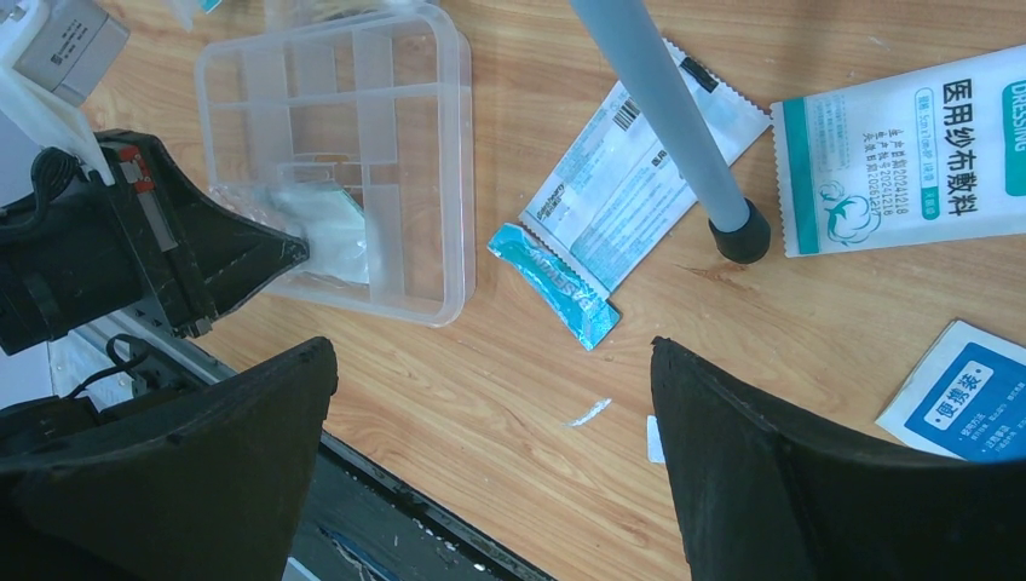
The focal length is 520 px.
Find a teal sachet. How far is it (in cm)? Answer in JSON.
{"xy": [553, 286], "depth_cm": 25.6}
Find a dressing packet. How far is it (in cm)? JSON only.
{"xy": [901, 157], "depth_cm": 17.8}
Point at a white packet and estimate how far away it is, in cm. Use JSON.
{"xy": [612, 188], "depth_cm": 23.2}
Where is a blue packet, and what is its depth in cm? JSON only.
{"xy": [969, 392], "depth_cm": 18.3}
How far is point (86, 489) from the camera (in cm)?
6.3
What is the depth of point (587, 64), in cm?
22.9
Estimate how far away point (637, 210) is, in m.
0.229
